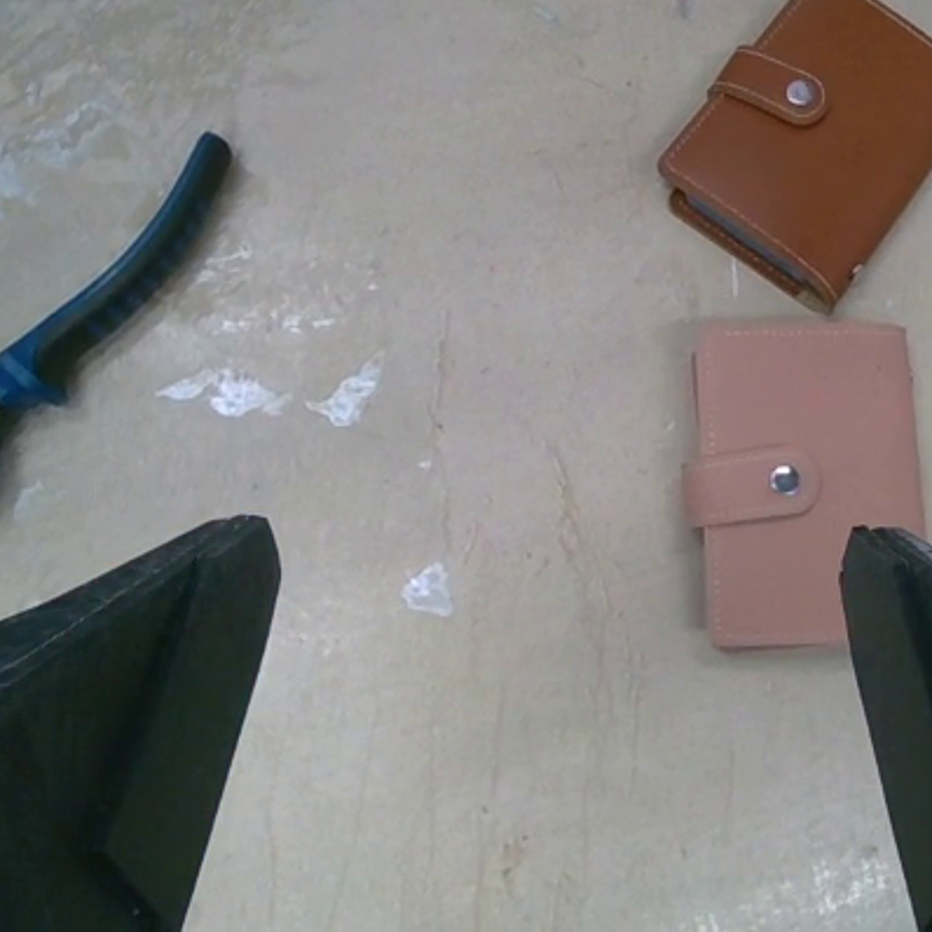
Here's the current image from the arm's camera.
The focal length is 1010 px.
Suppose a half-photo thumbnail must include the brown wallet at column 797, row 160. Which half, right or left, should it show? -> right
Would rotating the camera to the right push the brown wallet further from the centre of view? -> no
